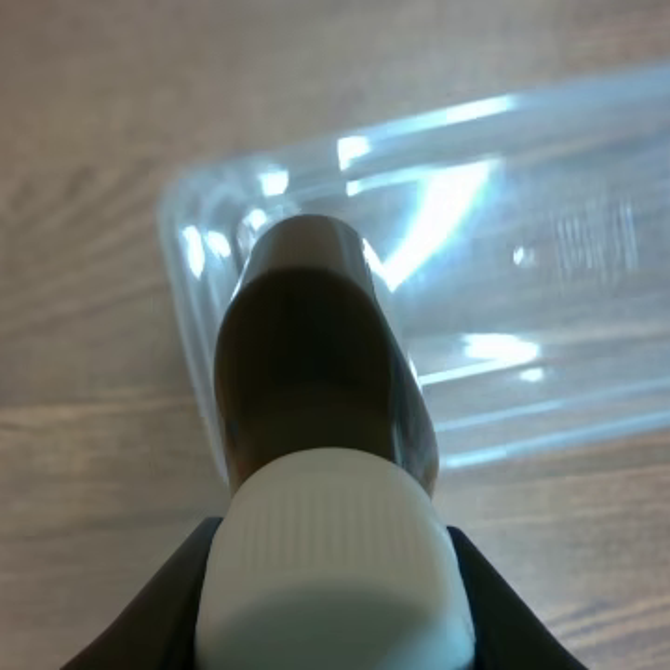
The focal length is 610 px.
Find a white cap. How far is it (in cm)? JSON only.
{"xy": [334, 587], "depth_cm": 6.6}
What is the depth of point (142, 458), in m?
0.339
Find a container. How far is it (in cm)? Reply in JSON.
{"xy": [639, 229], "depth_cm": 32.4}
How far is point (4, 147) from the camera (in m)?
0.316
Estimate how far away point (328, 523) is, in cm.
7.1
